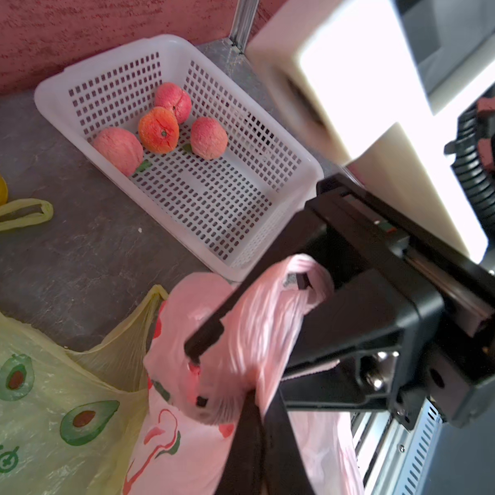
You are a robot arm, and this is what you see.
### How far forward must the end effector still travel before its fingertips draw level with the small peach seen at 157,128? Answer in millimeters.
Approx. 402 millimeters.

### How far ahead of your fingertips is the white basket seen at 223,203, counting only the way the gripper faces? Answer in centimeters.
Approximately 40.9 centimeters.

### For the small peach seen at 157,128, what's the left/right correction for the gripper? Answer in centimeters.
Probably 16.5 centimeters to the left.

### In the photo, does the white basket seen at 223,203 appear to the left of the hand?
yes

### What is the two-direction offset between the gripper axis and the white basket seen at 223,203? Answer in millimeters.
Shift 70 millimeters to the left and 73 millimeters down.

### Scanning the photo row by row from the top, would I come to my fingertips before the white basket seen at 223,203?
No.

